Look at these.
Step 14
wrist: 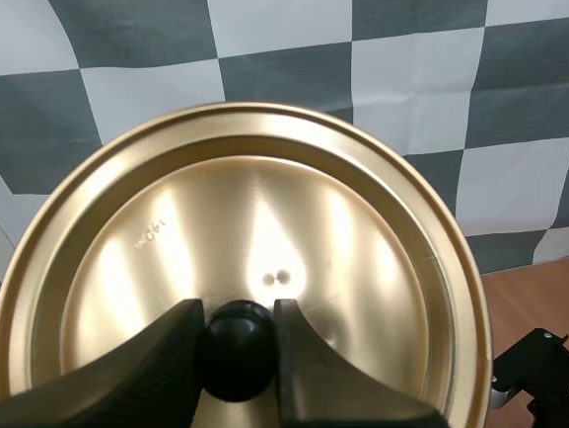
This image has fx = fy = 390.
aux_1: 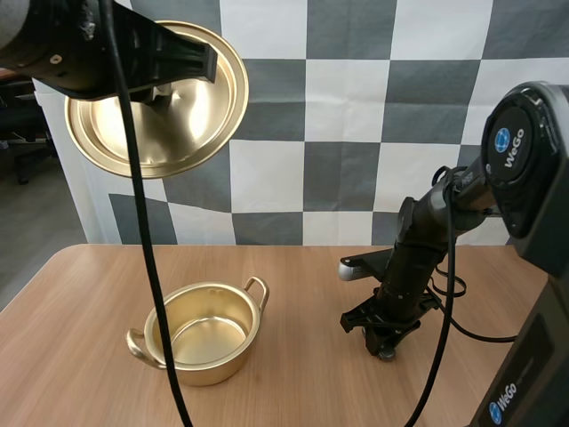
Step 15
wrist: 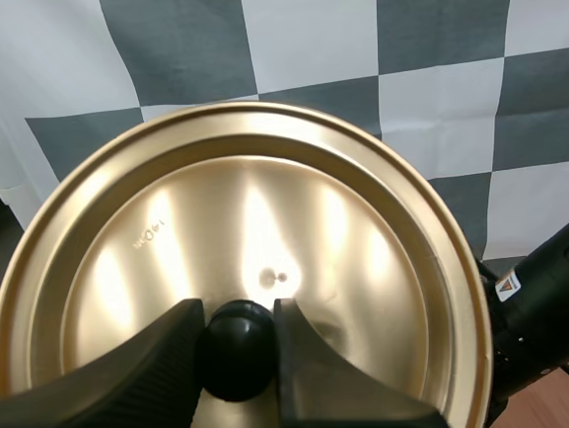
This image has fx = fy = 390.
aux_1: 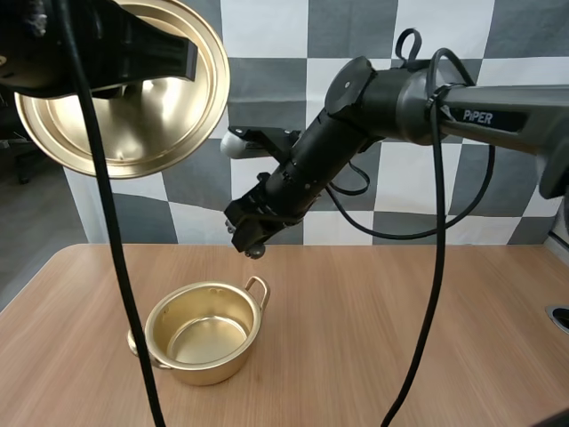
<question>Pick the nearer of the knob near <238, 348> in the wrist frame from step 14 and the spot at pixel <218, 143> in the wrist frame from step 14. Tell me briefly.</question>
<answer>The knob near <238, 348> in the wrist frame from step 14 is the nearer one.</answer>
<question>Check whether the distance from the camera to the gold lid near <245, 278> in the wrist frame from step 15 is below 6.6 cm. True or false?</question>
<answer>false</answer>
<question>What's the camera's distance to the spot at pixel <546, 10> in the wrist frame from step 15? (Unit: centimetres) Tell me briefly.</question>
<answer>I'd estimate 45.4 cm.</answer>
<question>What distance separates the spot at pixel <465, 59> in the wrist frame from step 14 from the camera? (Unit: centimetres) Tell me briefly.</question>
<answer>46.7 cm from the camera.</answer>
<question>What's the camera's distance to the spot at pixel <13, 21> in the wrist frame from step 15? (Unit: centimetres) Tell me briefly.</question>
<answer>I'd say 43.3 cm.</answer>
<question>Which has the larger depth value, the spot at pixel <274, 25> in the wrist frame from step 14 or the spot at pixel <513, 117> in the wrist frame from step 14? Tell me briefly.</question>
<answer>The spot at pixel <513, 117> in the wrist frame from step 14 lies farther out.</answer>
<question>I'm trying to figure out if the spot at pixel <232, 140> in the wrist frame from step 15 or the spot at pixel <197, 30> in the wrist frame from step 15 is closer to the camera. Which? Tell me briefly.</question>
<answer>That's the spot at pixel <232, 140> in the wrist frame from step 15.</answer>
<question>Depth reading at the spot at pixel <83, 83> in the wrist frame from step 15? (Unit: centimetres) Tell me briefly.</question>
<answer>Roughly 46.9 cm.</answer>
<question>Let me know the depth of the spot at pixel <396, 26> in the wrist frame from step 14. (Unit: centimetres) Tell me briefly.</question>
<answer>Around 44.2 cm.</answer>
